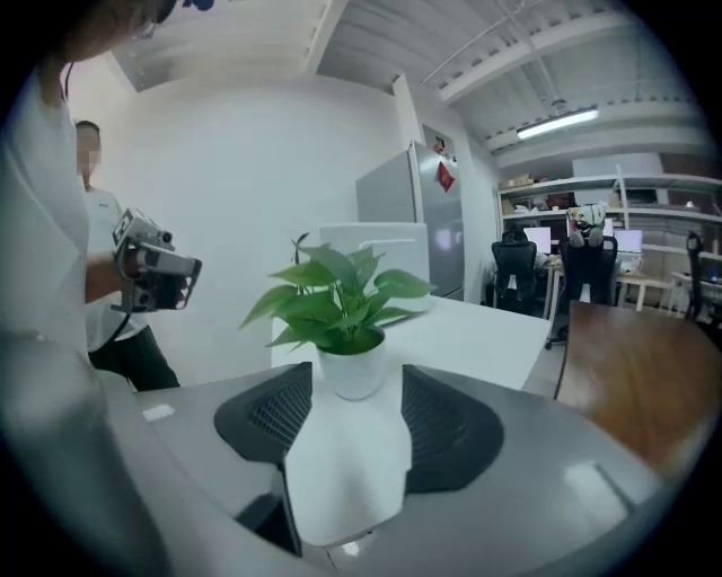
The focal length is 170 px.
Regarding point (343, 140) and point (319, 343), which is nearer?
point (319, 343)

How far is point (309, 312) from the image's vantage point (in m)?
0.18

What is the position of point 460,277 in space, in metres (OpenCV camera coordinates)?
(0.685, -0.043, 1.045)

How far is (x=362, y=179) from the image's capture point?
109.0 centimetres

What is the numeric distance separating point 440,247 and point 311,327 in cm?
89.3

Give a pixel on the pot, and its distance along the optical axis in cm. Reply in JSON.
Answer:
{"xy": [352, 369], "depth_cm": 19.0}

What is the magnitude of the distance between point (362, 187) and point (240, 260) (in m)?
0.95

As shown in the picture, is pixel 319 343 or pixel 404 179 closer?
pixel 319 343

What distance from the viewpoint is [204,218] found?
825 mm

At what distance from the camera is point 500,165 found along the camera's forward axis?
90.15 inches

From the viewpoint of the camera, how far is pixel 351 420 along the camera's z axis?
0.568 ft

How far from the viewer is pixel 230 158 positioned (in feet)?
2.73

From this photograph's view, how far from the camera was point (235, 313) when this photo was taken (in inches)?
38.05

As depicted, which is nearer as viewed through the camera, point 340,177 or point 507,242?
point 340,177

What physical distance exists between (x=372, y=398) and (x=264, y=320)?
1078mm

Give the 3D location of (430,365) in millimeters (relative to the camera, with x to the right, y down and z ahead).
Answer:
(120, 136, 256)

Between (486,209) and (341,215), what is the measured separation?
228.6 centimetres

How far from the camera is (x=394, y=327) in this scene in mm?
417
